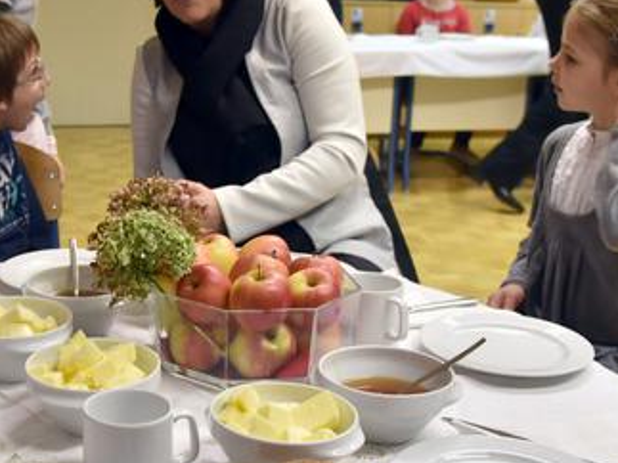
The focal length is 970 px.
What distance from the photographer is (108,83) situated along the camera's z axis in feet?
22.3

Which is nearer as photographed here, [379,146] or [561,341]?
[561,341]

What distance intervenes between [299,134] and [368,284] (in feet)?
2.49

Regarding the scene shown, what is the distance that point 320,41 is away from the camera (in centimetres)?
200

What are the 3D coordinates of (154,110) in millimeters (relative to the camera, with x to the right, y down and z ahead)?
(-342, -268, 2116)

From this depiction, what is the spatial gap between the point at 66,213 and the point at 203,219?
2770mm

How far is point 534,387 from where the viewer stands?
1.24 m

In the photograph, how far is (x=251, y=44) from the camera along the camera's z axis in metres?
2.01

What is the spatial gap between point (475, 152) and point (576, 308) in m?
4.73

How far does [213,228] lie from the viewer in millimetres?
1849

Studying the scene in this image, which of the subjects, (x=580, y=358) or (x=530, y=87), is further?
(x=530, y=87)

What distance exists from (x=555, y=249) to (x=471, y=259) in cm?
230

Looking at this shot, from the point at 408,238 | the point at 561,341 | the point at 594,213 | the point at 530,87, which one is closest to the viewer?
the point at 561,341

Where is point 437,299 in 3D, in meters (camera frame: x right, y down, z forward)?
(0.20, 0.11, 1.54)

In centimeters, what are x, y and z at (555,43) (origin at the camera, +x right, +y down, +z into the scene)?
(106, -81, 437)

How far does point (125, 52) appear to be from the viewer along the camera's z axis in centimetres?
677

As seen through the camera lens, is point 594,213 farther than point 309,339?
Yes

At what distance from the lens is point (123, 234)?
112 centimetres

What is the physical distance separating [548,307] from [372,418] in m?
0.97

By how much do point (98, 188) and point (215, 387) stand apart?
12.9 feet

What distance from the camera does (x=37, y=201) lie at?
7.42 feet

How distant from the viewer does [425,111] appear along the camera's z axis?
5373 millimetres

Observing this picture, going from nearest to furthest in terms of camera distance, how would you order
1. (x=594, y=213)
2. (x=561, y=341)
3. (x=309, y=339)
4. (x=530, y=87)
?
1. (x=309, y=339)
2. (x=561, y=341)
3. (x=594, y=213)
4. (x=530, y=87)
